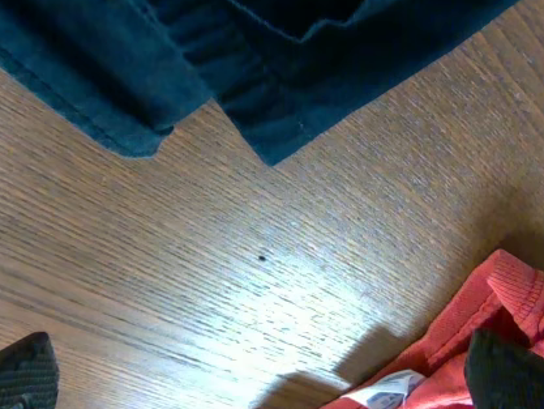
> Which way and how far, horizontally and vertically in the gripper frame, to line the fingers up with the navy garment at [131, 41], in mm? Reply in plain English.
The sideways and vertical offset from the gripper's axis to the navy garment at [131, 41] is 28 mm to the left and 64 mm up.
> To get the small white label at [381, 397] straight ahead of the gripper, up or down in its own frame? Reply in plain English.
To aim directly at the small white label at [381, 397], the end effector must shift, in its own frame, down.
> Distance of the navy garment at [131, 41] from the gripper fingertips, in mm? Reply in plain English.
Right now, the navy garment at [131, 41] is 74 mm from the gripper tips.
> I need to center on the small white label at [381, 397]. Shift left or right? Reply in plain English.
The small white label at [381, 397] lies to the gripper's right.
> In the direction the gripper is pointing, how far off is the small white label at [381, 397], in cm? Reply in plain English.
Along the tool axis, the small white label at [381, 397] sits beyond the tool tip by 7.1 cm.
